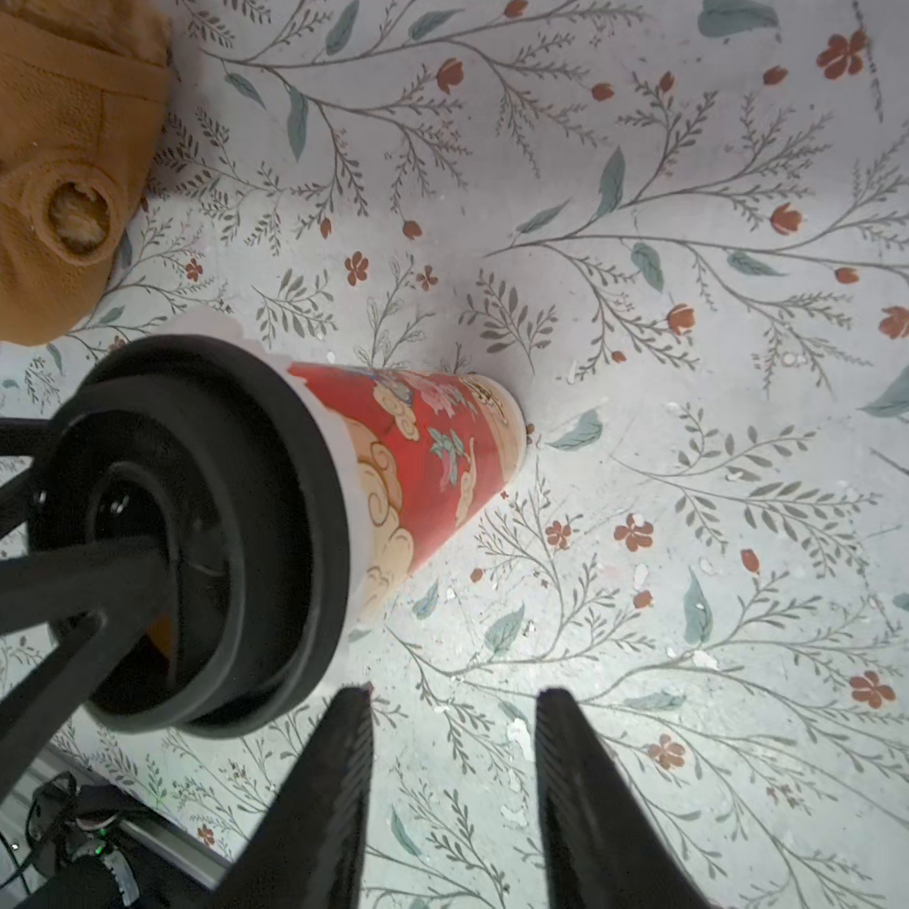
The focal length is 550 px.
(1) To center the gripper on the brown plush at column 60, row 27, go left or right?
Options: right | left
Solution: left
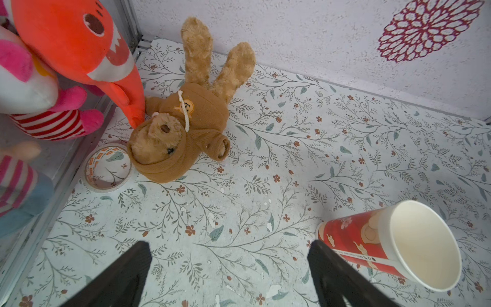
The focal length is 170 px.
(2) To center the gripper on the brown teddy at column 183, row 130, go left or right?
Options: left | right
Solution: left
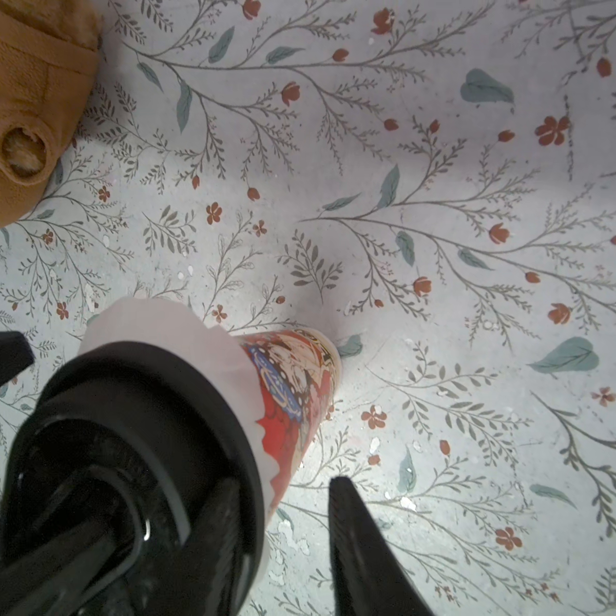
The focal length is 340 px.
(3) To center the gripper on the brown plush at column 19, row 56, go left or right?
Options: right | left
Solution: left
